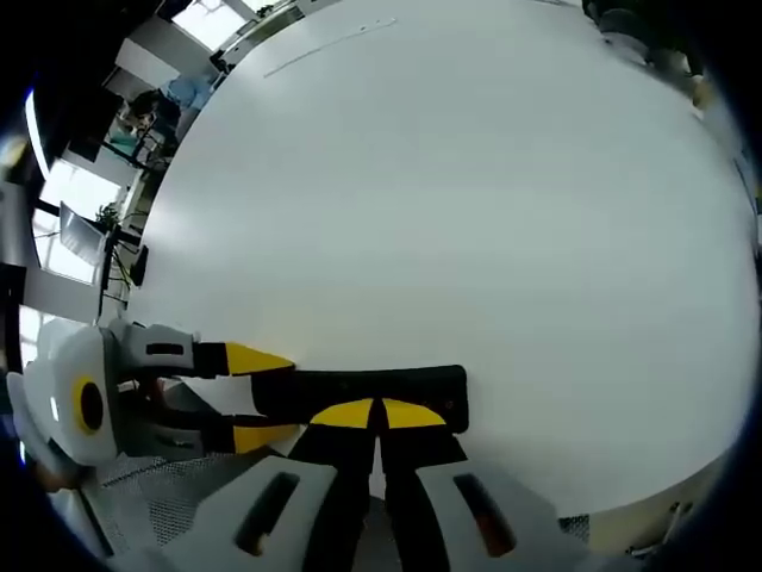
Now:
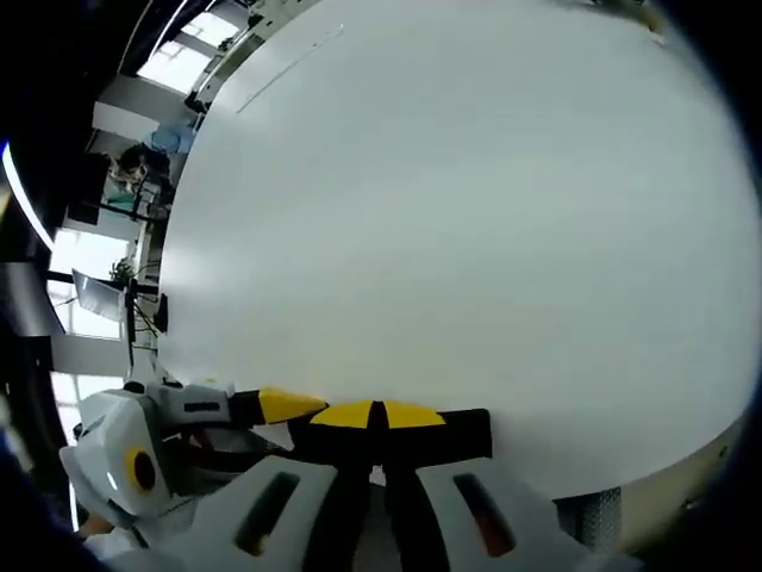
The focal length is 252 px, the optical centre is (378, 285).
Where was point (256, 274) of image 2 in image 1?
[245, 240]
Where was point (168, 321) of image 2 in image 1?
[144, 274]
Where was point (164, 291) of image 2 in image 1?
[147, 243]
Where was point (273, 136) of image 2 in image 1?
[293, 106]
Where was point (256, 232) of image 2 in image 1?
[254, 198]
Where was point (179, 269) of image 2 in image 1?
[165, 222]
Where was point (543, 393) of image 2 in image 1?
[525, 414]
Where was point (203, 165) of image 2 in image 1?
[213, 122]
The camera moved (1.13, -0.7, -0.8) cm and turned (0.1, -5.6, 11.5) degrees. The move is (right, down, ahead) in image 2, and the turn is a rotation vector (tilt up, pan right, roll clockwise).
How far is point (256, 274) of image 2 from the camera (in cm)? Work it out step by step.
Same point in image 1: (245, 240)
Lens distortion: too large to triangulate
Depth by eye ≈ 23.0 cm
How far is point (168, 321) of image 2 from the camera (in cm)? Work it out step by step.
Same point in image 1: (144, 274)
Lens distortion: too large to triangulate
Depth by eye ≈ 44.9 cm
